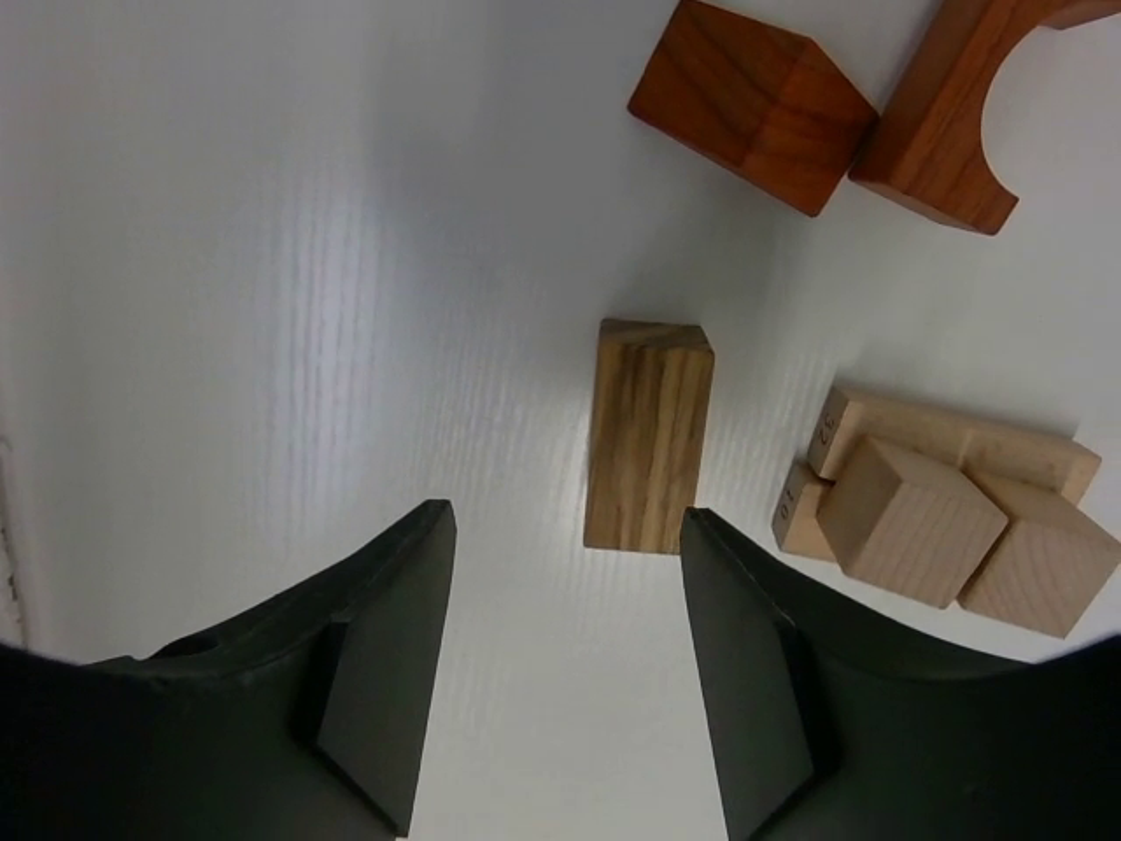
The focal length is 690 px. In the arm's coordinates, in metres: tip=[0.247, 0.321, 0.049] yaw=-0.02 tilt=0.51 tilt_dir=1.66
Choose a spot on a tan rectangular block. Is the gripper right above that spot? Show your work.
Tan rectangular block: pixel (648, 435)
Going straight down, the gripper lands at: (574, 425)
Error right in the picture ≈ 0.021 m
Error up in the picture ≈ 0.008 m
Picture right, in the arm's axes = (cos(yaw), sin(yaw)) = (cos(-0.02), sin(-0.02)) = (1.000, -0.020)
Picture up, in the arm's axes = (-sin(yaw), cos(yaw)) = (0.020, 1.000)
Move = error right × picture right + error up × picture up = 0.021 × (1.000, -0.020) + 0.008 × (0.020, 1.000) = (0.021, 0.008) m
Goal = tip + move = (0.247, 0.321) + (0.021, 0.008) = (0.268, 0.329) m
Length of the move = √(0.021² + 0.008²) = 0.022 m
Lined up (within 0.02 m)? 0.022 ≥ 0.02, so no
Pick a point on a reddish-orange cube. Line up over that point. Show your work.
Reddish-orange cube: pixel (750, 106)
Going straight down, the gripper lands at: (574, 425)
Error right in the picture ≈ 0.041 m
Error up in the picture ≈ 0.087 m
Picture right, in the arm's axes = (cos(yaw), sin(yaw)) = (cos(-0.02), sin(-0.02)) = (1.000, -0.020)
Picture up, in the arm's axes = (-sin(yaw), cos(yaw)) = (0.020, 1.000)
Move = error right × picture right + error up × picture up = 0.041 × (1.000, -0.020) + 0.087 × (0.020, 1.000) = (0.043, 0.086) m
Goal = tip + move = (0.247, 0.321) + (0.043, 0.086) = (0.290, 0.407) m
Length of the move = √(0.043² + 0.086²) = 0.096 m
Lined up before the move (within 0.02 m)? 0.096 ≥ 0.02, so no
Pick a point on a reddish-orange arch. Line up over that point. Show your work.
Reddish-orange arch: pixel (953, 106)
Going straight down, the gripper lands at: (574, 425)
Error right in the picture ≈ 0.084 m
Error up in the picture ≈ 0.086 m
Picture right, in the arm's axes = (cos(yaw), sin(yaw)) = (cos(-0.02), sin(-0.02)) = (1.000, -0.020)
Picture up, in the arm's axes = (-sin(yaw), cos(yaw)) = (0.020, 1.000)
Move = error right × picture right + error up × picture up = 0.084 × (1.000, -0.020) + 0.086 × (0.020, 1.000) = (0.086, 0.084) m
Goal = tip + move = (0.247, 0.321) + (0.086, 0.084) = (0.333, 0.405) m
Length of the move = √(0.086² + 0.084²) = 0.120 m
Lined up before the move (within 0.02 m)? 0.120 ≥ 0.02, so no
